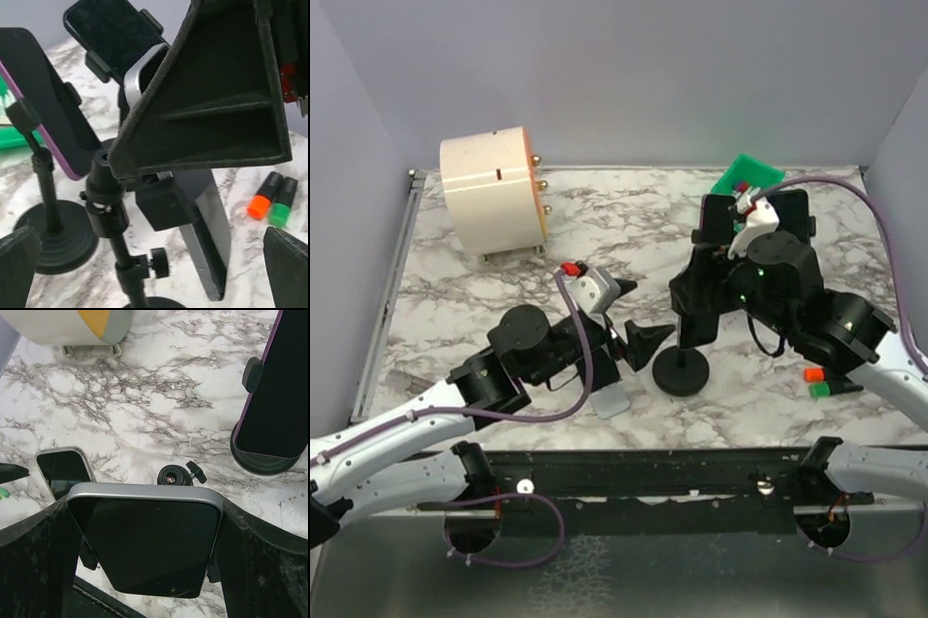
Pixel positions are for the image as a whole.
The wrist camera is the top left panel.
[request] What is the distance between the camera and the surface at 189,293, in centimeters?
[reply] Depth: 45.6cm.
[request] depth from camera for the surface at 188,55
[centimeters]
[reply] I'd estimate 14.7cm.
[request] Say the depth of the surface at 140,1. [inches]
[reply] That's 32.4in.
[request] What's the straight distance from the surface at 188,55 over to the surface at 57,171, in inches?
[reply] Approximately 18.9in.
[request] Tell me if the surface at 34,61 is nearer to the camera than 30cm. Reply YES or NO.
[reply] NO
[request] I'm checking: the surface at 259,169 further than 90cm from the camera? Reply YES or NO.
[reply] NO
